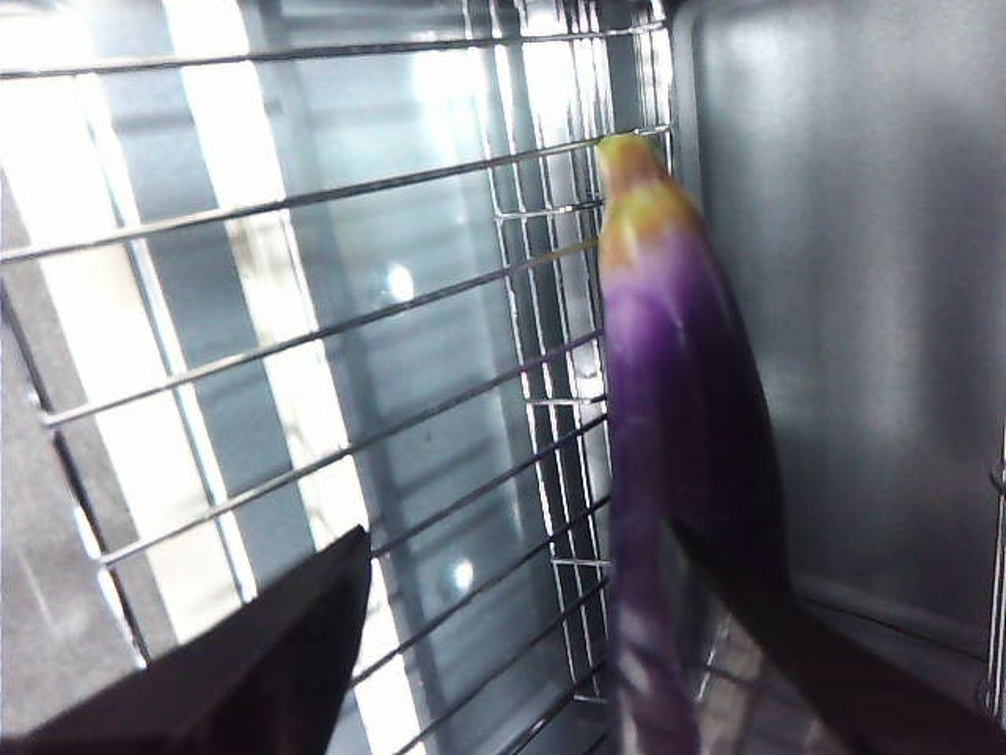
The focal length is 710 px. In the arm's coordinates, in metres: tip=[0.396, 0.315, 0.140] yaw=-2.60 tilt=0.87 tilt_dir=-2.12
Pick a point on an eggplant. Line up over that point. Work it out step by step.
Eggplant: pixel (686, 472)
Spot straight below the gripper: (235, 476)
Offset right in the picture: about 0.016 m
Offset up in the picture: about 0.014 m
Picture right, in the arm's axes = (cos(yaw), sin(yaw)) = (cos(-2.60), sin(-2.60)) = (-0.857, -0.516)
Picture up, in the arm's axes = (-sin(yaw), cos(yaw)) = (0.516, -0.857)
Move = offset right * picture right + offset up * picture up = 0.016 * (-0.857, -0.516) + 0.014 * (0.516, -0.857) = (-0.006, -0.020) m
Goal = tip + move = (0.396, 0.315) + (-0.006, -0.020) = (0.390, 0.295) m
Length of the move = sqrt((-0.006)^2 + (-0.020)^2) = 0.021 m
Already lined up (within 0.02 m)? 0.021 >= 0.02, so no
